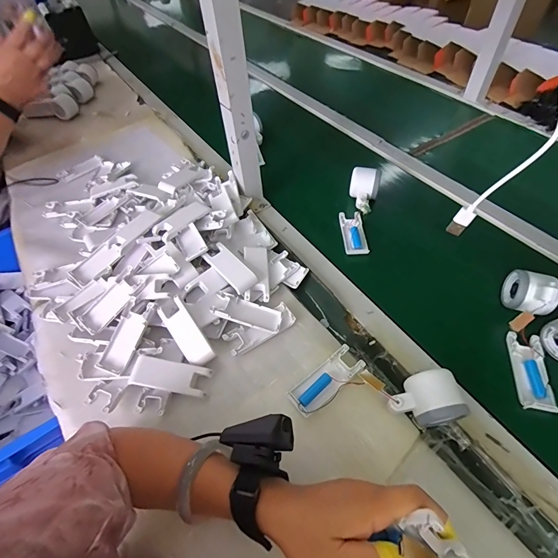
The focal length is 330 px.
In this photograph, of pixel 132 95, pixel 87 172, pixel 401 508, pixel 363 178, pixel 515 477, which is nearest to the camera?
pixel 401 508

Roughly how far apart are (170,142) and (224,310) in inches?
20.84

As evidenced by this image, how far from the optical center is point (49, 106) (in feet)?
2.98

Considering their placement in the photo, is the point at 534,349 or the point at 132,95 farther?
the point at 132,95

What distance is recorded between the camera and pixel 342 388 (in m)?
0.41

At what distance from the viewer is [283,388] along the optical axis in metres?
0.43

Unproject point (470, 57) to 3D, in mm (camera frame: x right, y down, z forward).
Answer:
(535, -620, 923)

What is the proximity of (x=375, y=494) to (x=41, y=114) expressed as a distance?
3.795 feet

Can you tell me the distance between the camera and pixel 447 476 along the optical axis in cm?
36.6

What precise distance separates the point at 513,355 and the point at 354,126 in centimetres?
61.7

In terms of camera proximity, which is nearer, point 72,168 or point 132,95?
point 72,168

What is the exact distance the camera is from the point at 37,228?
0.66 metres

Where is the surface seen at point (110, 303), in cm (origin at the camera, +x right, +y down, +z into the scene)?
(-24.5, 3.6, 48.1)

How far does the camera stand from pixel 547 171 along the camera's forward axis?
2.209 ft

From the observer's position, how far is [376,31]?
3.758 ft

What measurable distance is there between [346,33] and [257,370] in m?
1.32

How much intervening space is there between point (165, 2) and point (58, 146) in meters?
1.64

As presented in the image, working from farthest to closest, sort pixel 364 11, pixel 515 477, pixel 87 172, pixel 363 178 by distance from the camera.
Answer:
1. pixel 364 11
2. pixel 87 172
3. pixel 363 178
4. pixel 515 477

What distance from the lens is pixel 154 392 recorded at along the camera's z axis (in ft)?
1.44

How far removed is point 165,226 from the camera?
0.56 meters

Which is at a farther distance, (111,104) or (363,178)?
(111,104)

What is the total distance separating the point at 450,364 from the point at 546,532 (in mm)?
265

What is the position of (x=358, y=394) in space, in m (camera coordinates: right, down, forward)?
(0.098, 0.143, 0.409)
